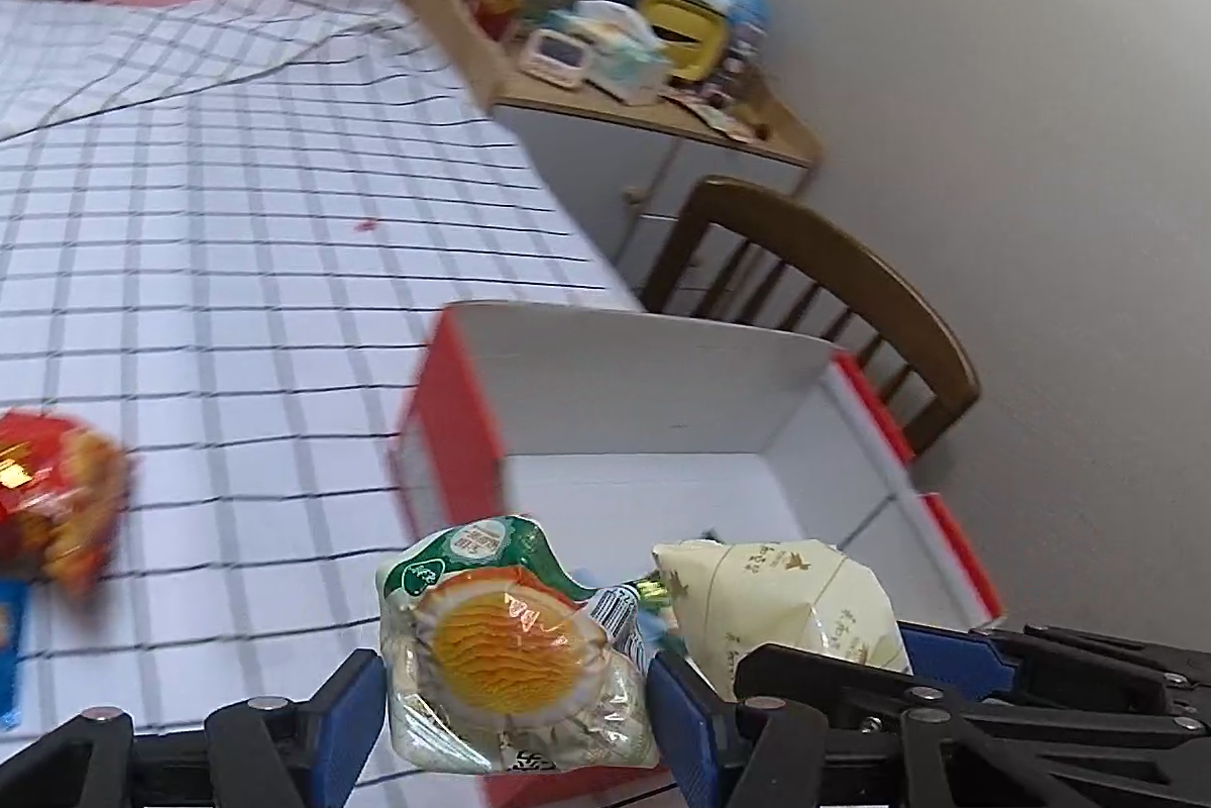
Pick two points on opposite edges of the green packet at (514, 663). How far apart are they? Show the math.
Real span ≈ 5.2 cm
Opposite edges: (498, 517), (526, 769)
Span in pixels = √((526 − 498)² + (769 − 517)²) = 254 px
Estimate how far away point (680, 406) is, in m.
0.47
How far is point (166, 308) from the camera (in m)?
0.44
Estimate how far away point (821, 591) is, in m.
0.18
